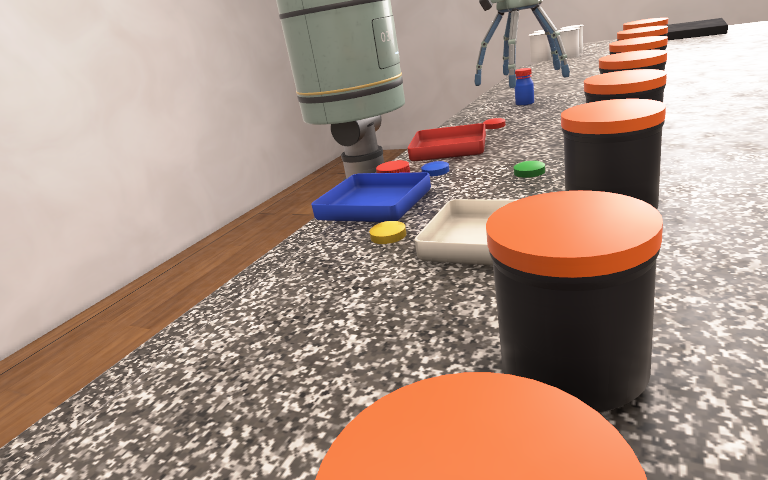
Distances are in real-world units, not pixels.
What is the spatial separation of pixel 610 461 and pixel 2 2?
8.727 feet

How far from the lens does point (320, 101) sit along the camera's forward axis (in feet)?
4.386

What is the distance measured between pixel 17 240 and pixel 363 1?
1.799 metres

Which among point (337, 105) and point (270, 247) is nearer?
point (337, 105)

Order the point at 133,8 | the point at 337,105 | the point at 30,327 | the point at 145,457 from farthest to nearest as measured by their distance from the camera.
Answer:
the point at 133,8 → the point at 30,327 → the point at 337,105 → the point at 145,457

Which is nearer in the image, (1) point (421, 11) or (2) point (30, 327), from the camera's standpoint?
(2) point (30, 327)

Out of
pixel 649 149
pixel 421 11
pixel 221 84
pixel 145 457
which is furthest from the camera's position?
pixel 421 11

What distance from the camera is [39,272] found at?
7.315 feet

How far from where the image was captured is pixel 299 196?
346.0cm

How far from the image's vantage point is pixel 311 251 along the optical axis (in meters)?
0.631

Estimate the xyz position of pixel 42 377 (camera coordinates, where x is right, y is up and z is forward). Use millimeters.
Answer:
(-1266, -510, 1946)

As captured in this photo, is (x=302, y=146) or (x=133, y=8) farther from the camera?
(x=302, y=146)

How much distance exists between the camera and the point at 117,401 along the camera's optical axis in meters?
0.421

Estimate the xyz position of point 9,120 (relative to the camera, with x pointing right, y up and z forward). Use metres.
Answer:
(-1.500, 0.479, 2.102)

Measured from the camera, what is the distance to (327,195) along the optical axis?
75.1 centimetres

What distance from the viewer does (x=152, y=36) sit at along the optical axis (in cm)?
267.0

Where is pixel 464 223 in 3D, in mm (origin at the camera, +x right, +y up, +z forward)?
(96, 20, 626)

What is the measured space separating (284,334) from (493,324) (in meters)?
0.184

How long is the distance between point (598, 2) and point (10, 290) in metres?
3.402

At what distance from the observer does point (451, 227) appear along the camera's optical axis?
622mm

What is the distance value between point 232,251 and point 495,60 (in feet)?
7.085

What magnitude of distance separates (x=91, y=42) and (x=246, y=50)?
3.424ft

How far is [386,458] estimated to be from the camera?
0.561 feet
